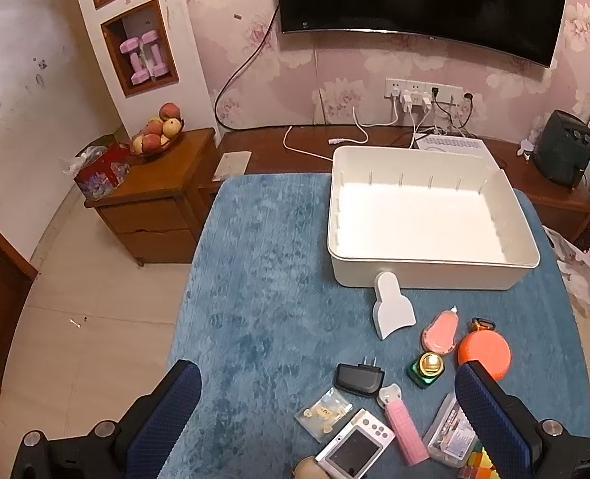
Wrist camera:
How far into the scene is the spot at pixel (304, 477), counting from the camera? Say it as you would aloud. twenty-six centimetres
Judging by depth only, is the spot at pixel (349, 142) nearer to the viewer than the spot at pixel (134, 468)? nope
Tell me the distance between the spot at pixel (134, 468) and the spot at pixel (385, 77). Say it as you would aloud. one hundred twenty-nine centimetres
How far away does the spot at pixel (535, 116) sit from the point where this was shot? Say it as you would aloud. one hundred centimetres
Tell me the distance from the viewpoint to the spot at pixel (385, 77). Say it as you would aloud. one hundred six centimetres
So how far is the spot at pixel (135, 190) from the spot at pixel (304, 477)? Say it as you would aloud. one hundred two centimetres
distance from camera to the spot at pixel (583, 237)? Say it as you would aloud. ninety-nine centimetres
